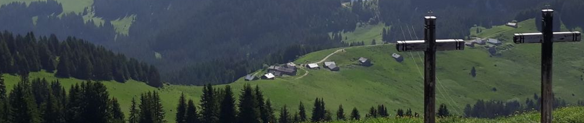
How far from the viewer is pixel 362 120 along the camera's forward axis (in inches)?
1393

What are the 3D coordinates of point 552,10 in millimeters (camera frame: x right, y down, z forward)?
(9530, -1877, 28025)

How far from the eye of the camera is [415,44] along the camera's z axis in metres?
27.4

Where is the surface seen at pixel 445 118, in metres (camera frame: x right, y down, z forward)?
(7.20, 2.66, 35.74)

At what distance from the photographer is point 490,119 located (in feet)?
116

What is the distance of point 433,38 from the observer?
27552 mm

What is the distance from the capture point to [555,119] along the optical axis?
110ft

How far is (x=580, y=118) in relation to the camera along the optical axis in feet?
109

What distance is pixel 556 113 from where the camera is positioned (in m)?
35.9

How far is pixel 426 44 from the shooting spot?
1093 inches

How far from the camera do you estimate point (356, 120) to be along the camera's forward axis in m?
36.3

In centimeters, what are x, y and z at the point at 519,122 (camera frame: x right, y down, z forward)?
(976, 261, 3287)
